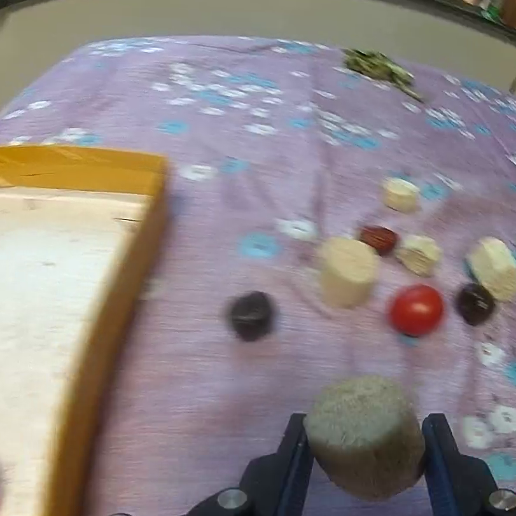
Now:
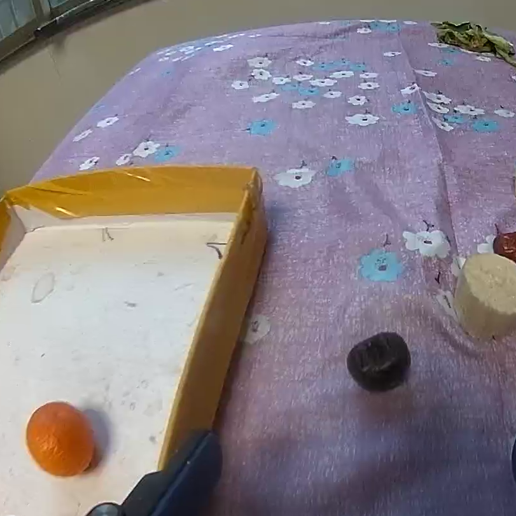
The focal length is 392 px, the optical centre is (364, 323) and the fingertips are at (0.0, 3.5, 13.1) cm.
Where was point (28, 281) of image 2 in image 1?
out of view
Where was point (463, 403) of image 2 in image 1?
[319, 354]
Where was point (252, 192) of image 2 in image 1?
[162, 178]
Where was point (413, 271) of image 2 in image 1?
[287, 251]
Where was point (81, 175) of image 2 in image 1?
[18, 147]
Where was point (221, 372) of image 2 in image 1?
[119, 322]
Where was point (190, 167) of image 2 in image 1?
[112, 151]
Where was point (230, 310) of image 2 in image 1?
[131, 274]
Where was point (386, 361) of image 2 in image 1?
[257, 315]
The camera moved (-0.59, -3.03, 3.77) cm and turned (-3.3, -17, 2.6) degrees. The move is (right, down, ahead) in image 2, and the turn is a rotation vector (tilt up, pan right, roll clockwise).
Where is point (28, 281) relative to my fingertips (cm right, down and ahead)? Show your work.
Match in image 1: out of view, so can't triangulate
Depth by eye ≈ 19.8 cm
Right of the camera ≈ -23.6 cm
Down from the camera ≈ -2.9 cm
From the fingertips = (right, down, depth) − fingertips = (-23.6, -2.9, 19.8) − (0.0, 3.5, 13.1) = (-23.6, -6.4, 6.7) cm
Would the fingertips close on that exact spot? no
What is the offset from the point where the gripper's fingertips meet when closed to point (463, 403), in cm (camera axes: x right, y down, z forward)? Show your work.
Match in image 1: (319, 354)
Lens distortion: small
With the camera's turn undone = (319, 354) rotated by (3.3, 17, -2.6) degrees = (437, 331)
Shift in y = 331 − 403 = -72 px
Pixels from centre = 331 − 323 = 8 px
Depth = (focal length × move down − pixels from centre × move ahead) ÷ shift = (392 × (-3.03) − 8 × 3.77) ÷ (-72) = (-1187.76 − 30.16) ÷ (-72) = -1217.92 ÷ (-72) = 16.9 cm
Right of the camera ≈ 4.4 cm
Down from the camera ≈ 3.6 cm
From the fingertips = (right, down, depth) − fingertips = (4.4, 3.6, 16.9) − (0.0, 3.5, 13.1) = (4.4, 0.1, 3.8) cm
Would the fingertips close on that exact spot? no
